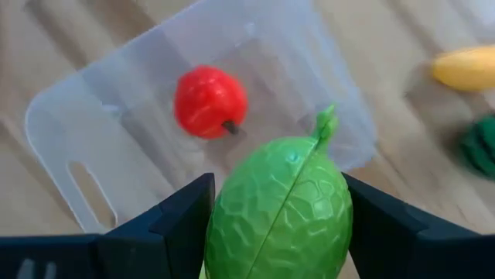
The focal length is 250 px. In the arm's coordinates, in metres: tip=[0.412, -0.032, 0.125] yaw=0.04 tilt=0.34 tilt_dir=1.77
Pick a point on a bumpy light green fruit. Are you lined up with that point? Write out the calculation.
Bumpy light green fruit: at (279, 209)
Spot straight below the gripper: (274, 184)
Error right in the image ~ 0.000 m
Error up in the image ~ 0.001 m
Image right, in the arm's axes = (cos(yaw), sin(yaw)) = (cos(0.04), sin(0.04)) = (0.999, 0.040)
Image up, in the arm's axes = (-sin(yaw), cos(yaw)) = (-0.040, 0.999)
Move = error right * image right + error up * image up = 0.000 * (0.999, 0.040) + 0.001 * (-0.040, 0.999) = (0.000, 0.001) m
New position = tip + move = (0.412, -0.032) + (0.000, 0.001) = (0.412, -0.031) m
Length of the move = sqrt(0.000**2 + 0.001**2) = 0.001 m
Lined up (within 0.02 m)? 0.001 < 0.02, so yes
